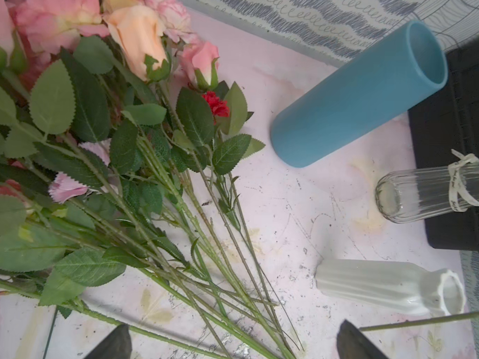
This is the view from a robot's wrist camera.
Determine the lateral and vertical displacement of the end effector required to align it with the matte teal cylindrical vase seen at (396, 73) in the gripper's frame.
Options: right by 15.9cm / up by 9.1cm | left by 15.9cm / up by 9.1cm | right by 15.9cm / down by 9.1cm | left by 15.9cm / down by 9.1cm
right by 15.9cm / up by 9.1cm

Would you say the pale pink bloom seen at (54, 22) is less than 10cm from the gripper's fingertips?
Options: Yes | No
No

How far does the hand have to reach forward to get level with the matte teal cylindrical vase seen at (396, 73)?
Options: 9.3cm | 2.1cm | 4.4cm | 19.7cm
19.7cm

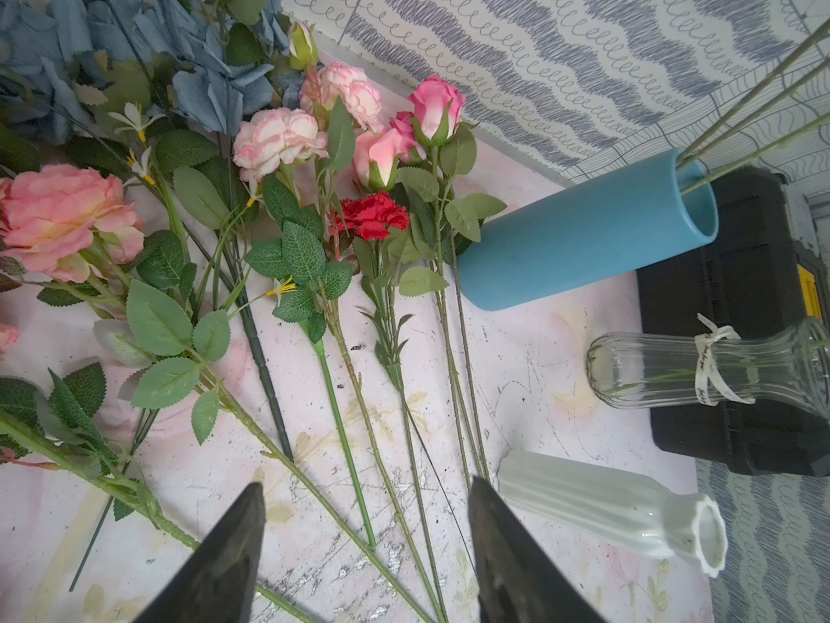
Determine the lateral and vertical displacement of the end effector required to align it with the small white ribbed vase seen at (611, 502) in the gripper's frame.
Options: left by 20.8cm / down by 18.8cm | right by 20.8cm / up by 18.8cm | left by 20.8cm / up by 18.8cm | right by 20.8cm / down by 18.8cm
right by 20.8cm / down by 18.8cm

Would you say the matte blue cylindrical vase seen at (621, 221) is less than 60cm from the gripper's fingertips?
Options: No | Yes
Yes

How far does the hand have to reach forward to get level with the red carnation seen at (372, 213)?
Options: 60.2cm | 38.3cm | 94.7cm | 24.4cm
24.4cm

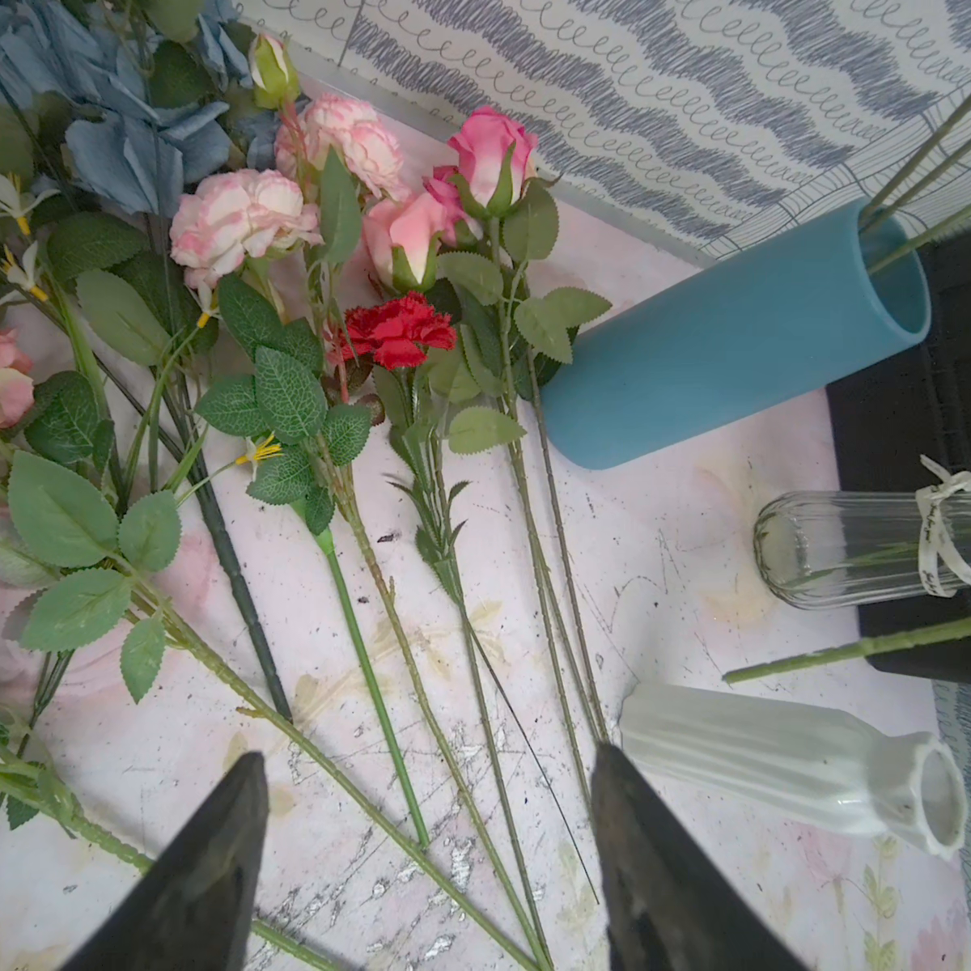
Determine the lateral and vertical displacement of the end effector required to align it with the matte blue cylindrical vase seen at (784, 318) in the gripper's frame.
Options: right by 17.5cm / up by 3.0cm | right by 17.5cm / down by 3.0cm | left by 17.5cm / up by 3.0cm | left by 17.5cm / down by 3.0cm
right by 17.5cm / up by 3.0cm

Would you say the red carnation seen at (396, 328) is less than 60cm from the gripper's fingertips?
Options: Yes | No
Yes

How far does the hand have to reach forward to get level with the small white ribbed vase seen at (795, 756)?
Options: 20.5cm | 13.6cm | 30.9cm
13.6cm

